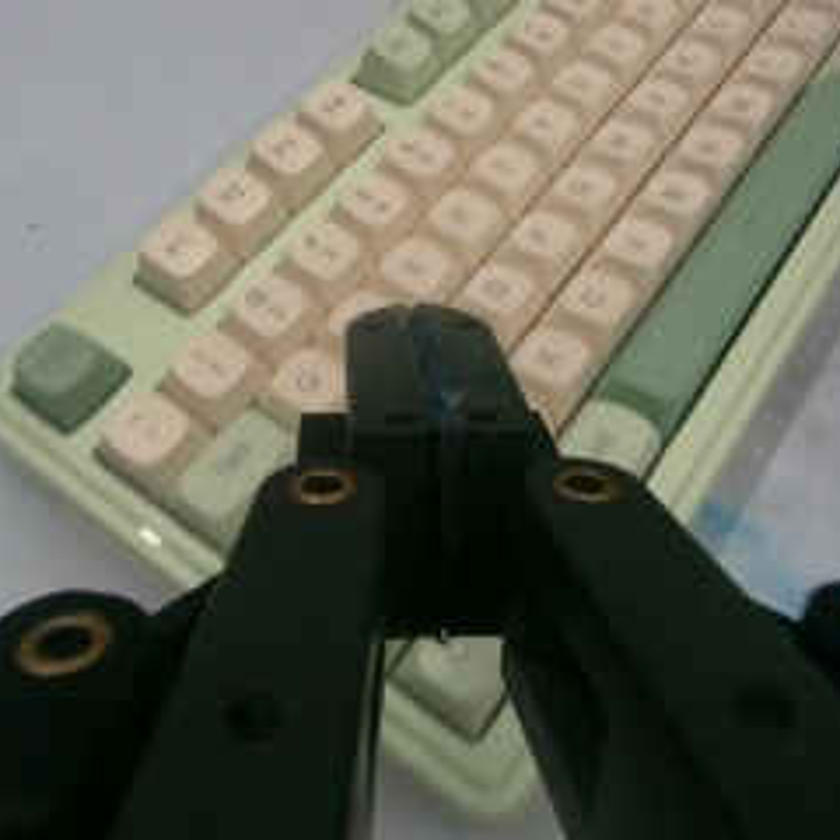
<question>Of the two, the keyboard at pixel <589, 169> and the Ctrl key at pixel <68, 376>, which one is farther back?
Options: the Ctrl key | the keyboard</question>
<answer>the keyboard</answer>
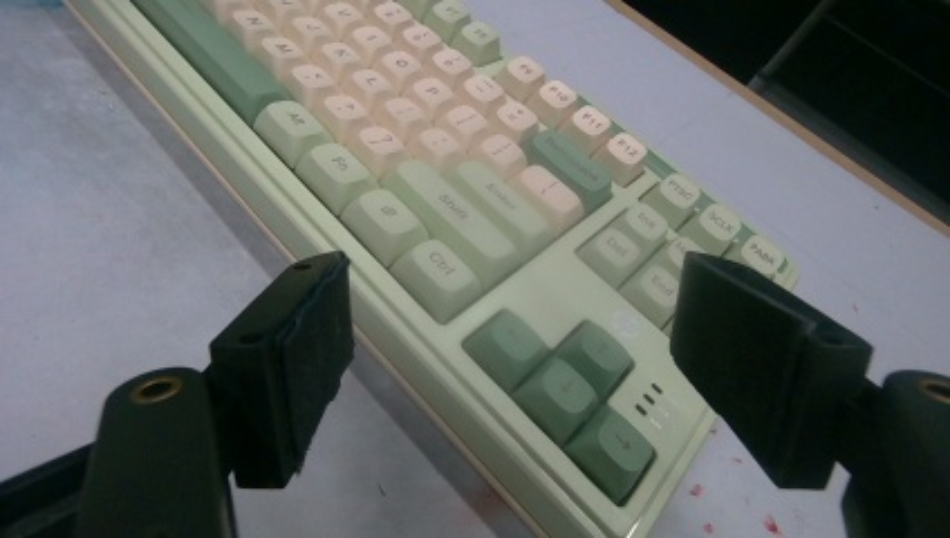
<question>Of the two, the Ctrl key at pixel <431, 272> and the keyboard at pixel <413, 153>, which one is farther back?
Options: the keyboard | the Ctrl key</question>
<answer>the keyboard</answer>
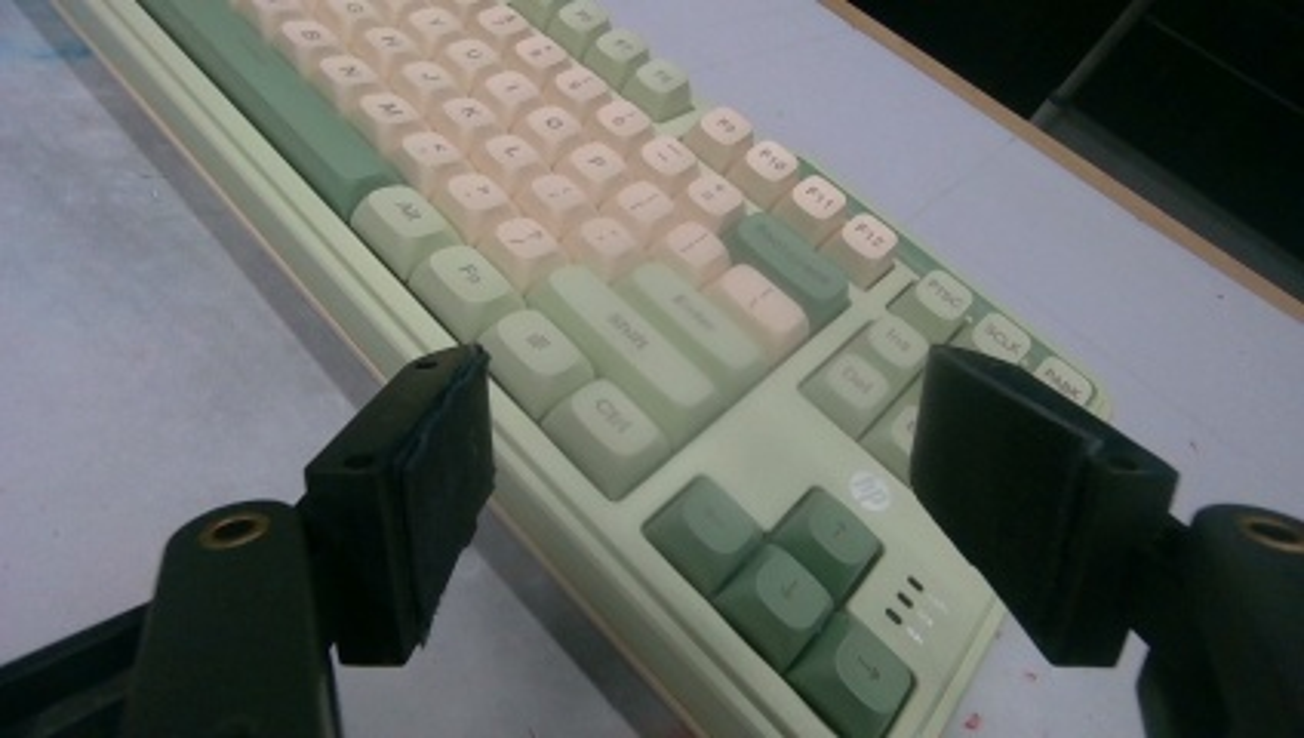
<question>Of the two, the keyboard at pixel <478, 164> and the Ctrl key at pixel <604, 432>, which one is farther back?
Options: the Ctrl key | the keyboard</question>
<answer>the keyboard</answer>
